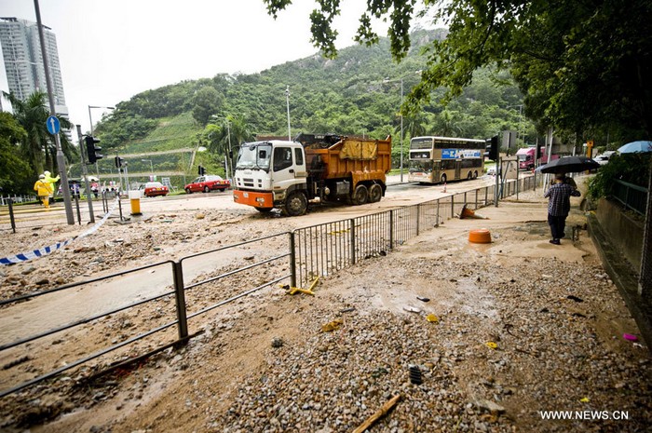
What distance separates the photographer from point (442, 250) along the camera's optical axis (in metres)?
7.15

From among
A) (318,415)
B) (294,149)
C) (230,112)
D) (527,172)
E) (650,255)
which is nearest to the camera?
(318,415)

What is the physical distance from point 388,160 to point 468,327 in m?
13.9

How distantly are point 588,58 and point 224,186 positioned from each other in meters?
28.9

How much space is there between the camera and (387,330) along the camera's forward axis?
362 centimetres

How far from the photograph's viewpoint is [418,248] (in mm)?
7469

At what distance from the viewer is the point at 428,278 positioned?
528cm

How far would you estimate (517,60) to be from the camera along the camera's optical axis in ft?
26.4

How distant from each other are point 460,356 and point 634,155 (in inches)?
332

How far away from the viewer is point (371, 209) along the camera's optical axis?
1404 cm

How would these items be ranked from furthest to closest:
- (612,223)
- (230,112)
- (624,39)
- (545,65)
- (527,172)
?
(230,112) > (527,172) > (545,65) > (612,223) > (624,39)

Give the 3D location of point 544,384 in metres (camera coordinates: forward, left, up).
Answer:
(2.69, -1.88, -1.44)

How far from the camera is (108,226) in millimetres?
11453

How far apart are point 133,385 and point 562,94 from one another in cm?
1029

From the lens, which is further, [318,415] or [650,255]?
[650,255]

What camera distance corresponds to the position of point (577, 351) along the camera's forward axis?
3119mm

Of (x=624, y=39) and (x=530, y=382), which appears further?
(x=624, y=39)

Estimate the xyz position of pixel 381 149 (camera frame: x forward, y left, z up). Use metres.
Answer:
(16.08, -2.85, 3.45)

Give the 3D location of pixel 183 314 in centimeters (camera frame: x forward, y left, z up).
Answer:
(362, 165, -113)

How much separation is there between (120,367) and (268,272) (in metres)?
2.94

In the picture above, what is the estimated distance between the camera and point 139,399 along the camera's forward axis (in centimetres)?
279

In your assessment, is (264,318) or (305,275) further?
(305,275)

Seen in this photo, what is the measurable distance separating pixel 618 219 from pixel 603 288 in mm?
2306
